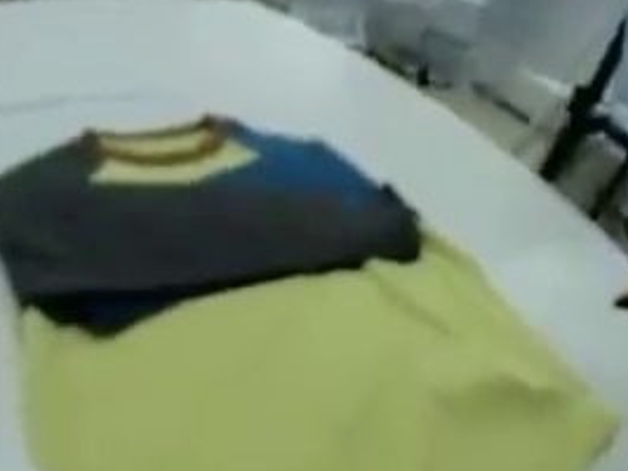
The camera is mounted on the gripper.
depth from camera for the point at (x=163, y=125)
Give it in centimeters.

~45.8 centimeters

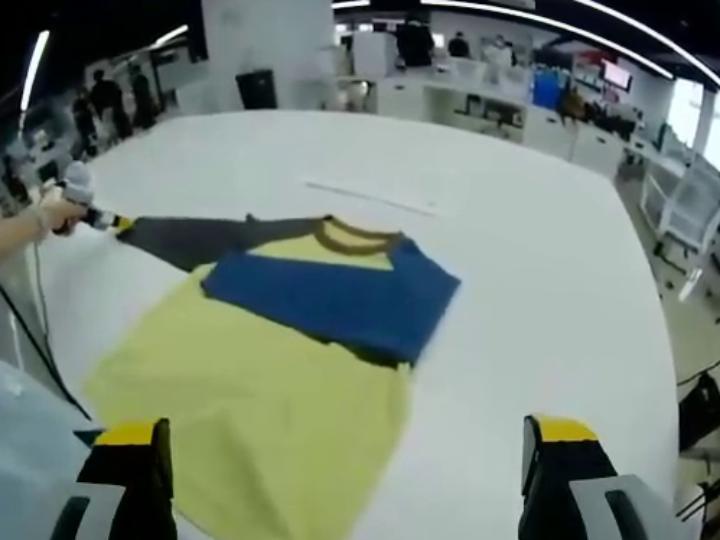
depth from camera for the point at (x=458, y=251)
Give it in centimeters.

~43.5 centimeters

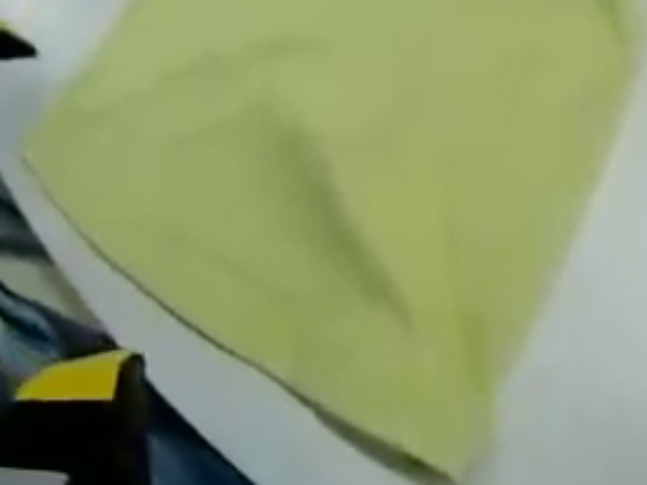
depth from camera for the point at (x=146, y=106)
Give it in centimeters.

~29.6 centimeters

